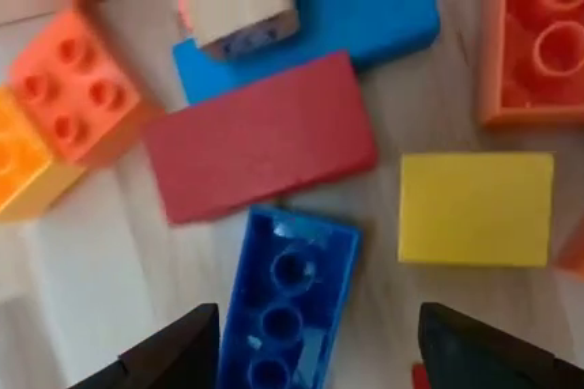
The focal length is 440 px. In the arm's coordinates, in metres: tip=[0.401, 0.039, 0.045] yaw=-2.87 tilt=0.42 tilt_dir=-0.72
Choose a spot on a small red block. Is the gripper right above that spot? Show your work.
Small red block: pixel (275, 138)
Spot straight below the gripper: (327, 315)
Gap right in the image ≈ -0.011 m
Gap up in the image ≈ 0.049 m
Image right, in the arm's axes = (cos(yaw), sin(yaw)) = (cos(-2.87), sin(-2.87)) = (-0.963, -0.268)
Image up, in the arm's axes = (-sin(yaw), cos(yaw)) = (0.268, -0.963)
Move = gap right × image right + gap up × image up = -0.011 × (-0.963, -0.268) + 0.049 × (0.268, -0.963) = (0.024, -0.044) m
Goal = tip + move = (0.401, 0.039) + (0.024, -0.044) = (0.425, -0.005) m
Distance to move = √(0.024² + (-0.044)²) = 0.050 m
Lined up (within 0.02 m)? 0.050 ≥ 0.02, so no
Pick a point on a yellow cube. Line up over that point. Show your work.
Yellow cube: pixel (474, 195)
Spot straight below the gripper: (327, 315)
Gap right in the image ≈ 0.039 m
Gap up in the image ≈ 0.034 m
Image right, in the arm's axes = (cos(yaw), sin(yaw)) = (cos(-2.87), sin(-2.87)) = (-0.963, -0.268)
Image up, in the arm's axes = (-sin(yaw), cos(yaw)) = (0.268, -0.963)
Move = gap right × image right + gap up × image up = 0.039 × (-0.963, -0.268) + 0.034 × (0.268, -0.963) = (-0.028, -0.043) m
Goal = tip + move = (0.401, 0.039) + (-0.028, -0.043) = (0.373, -0.004) m
Distance to move = √((-0.028)² + (-0.043)²) = 0.051 m
Lined up before moving (within 0.02 m)? 0.051 ≥ 0.02, so no
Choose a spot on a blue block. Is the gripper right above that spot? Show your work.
Blue block: pixel (298, 252)
Spot straight below the gripper: (327, 315)
Gap right in the image ≈ -0.007 m
Gap up in the image ≈ 0.019 m
Image right, in the arm's axes = (cos(yaw), sin(yaw)) = (cos(-2.87), sin(-2.87)) = (-0.963, -0.268)
Image up, in the arm's axes = (-sin(yaw), cos(yaw)) = (0.268, -0.963)
Move = gap right × image right + gap up × image up = -0.007 × (-0.963, -0.268) + 0.019 × (0.268, -0.963) = (0.012, -0.016) m
Goal = tip + move = (0.401, 0.039) + (0.012, -0.016) = (0.413, 0.023) m
Distance to move = √(0.012² + (-0.016)²) = 0.02000 m
Lined up (within 0.02 m)? 0.02000 ≥ 0.02, so no
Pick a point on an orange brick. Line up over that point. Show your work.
Orange brick: pixel (90, 108)
Spot straight below the gripper: (327, 315)
Gap right in the image ≈ -0.070 m
Gap up in the image ≈ 0.063 m
Image right, in the arm's axes = (cos(yaw), sin(yaw)) = (cos(-2.87), sin(-2.87)) = (-0.963, -0.268)
Image up, in the arm's axes = (-sin(yaw), cos(yaw)) = (0.268, -0.963)
Move = gap right × image right + gap up × image up = -0.070 × (-0.963, -0.268) + 0.063 × (0.268, -0.963) = (0.084, -0.042) m
Goal = tip + move = (0.401, 0.039) + (0.084, -0.042) = (0.485, -0.003) m
Distance to move = √(0.084² + (-0.042)²) = 0.094 m
Lined up before moving (within 0.02 m)? 0.094 ≥ 0.02, so no
